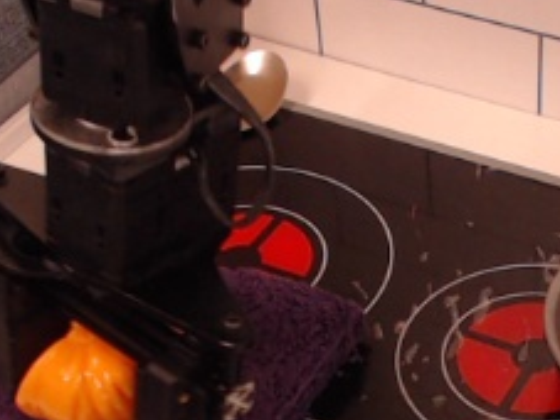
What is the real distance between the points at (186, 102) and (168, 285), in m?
0.048
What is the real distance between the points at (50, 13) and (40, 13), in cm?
0.3
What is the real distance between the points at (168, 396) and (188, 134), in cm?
6.8
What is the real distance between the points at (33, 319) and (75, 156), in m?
0.075
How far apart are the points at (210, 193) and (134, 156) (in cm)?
3.5
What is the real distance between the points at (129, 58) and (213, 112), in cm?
3.8
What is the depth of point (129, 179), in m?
0.378
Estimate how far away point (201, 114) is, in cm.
38.8
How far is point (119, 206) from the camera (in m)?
0.380
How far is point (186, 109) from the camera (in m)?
0.381
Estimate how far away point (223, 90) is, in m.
0.395
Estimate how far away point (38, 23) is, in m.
0.360
